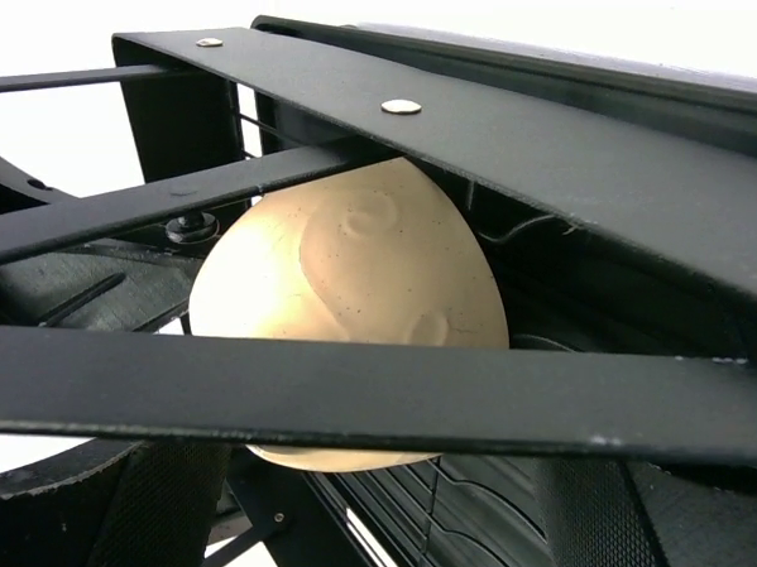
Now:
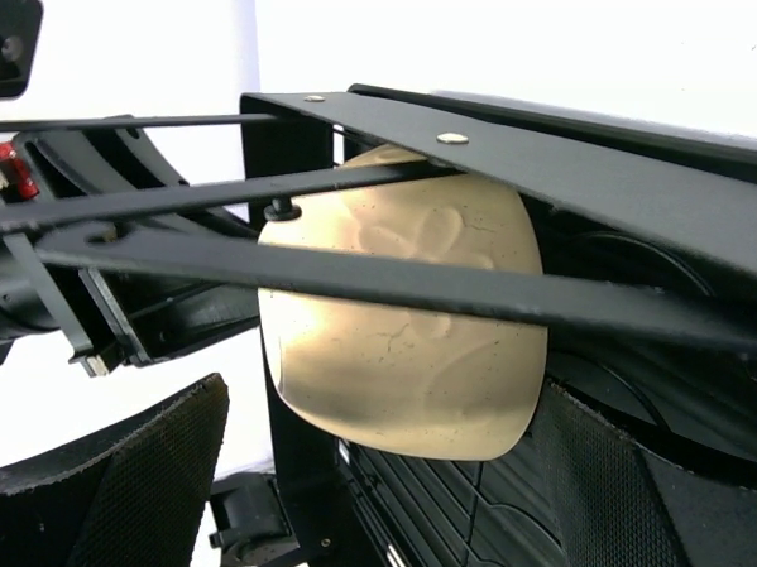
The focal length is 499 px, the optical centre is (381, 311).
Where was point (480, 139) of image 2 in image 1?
[434, 106]
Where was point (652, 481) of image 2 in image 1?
on the gripper
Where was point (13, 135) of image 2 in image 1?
out of view
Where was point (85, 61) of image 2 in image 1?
out of view
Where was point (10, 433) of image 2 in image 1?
out of view
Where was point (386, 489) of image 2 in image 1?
hidden
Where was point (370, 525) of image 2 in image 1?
[324, 492]
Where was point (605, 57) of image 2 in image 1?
out of view
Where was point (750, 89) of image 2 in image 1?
[726, 26]
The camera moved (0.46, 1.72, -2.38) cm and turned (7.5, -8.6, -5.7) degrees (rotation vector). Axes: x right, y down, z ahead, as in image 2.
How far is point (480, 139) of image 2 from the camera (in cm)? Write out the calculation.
Match in image 1: (434, 106)
Lens distortion: small
Corrected for the turn = (434, 106) rotated by (-7.5, 8.6, 5.7) degrees = (524, 184)
Disparity in y = 184 - 139 = 45 px
Pixels from centre = 184 - 311 = -127 px
Depth = (focal length * move down - pixels from centre * move ahead) / disparity = (499 * 1.72 - (-127) * (-2.38)) / 45 = (858.28 - 302.26) / 45 = 556.02 / 45 = 12.4 cm
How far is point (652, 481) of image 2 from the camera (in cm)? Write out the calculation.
Match in image 1: it moves with the camera, so can't triangulate
Estimated depth ~ 8.2 cm
